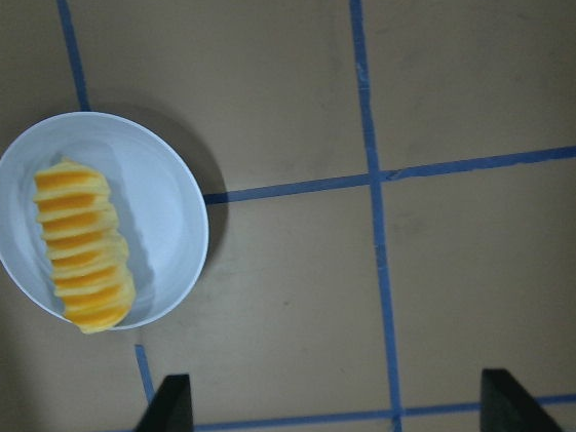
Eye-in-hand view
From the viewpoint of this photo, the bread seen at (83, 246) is 16 in away.
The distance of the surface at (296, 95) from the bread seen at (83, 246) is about 9 in.
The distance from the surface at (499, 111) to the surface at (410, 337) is 9 in.
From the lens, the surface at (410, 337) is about 18 in away.
